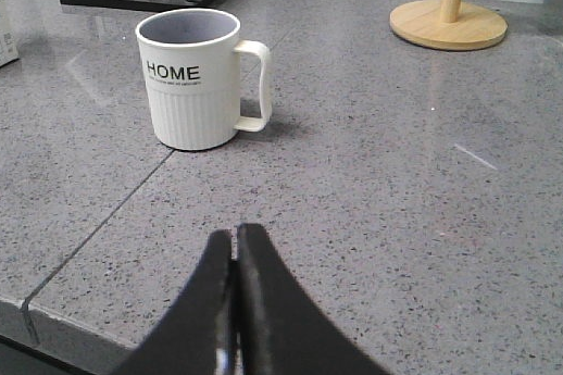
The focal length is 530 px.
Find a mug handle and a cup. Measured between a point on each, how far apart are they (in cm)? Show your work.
Mug handle: at (247, 47), depth ≈ 41.3 cm
Cup: at (191, 47), depth ≈ 39.2 cm
Gap in the image plane ≈ 4.1 cm
Depth gap = 41.3 − 39.2 = 2.1 cm
Total distance = √(gap in the image plane² + depth gap²) = √(4.1² + 2.1²) = 4.6 cm
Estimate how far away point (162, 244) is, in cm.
35.2
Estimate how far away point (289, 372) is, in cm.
6.4
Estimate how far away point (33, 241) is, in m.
0.359
